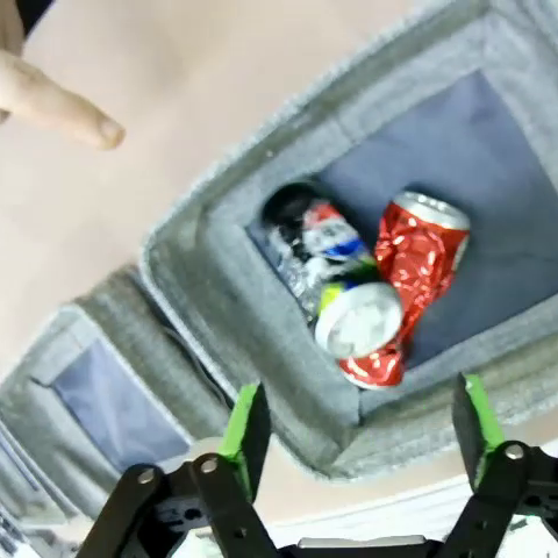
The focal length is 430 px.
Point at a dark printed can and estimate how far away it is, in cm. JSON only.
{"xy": [320, 256], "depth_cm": 25.4}
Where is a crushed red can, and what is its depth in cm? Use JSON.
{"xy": [423, 235], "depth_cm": 24.3}
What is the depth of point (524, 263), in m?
0.278
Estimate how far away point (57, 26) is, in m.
0.291
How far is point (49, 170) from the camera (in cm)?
34.7
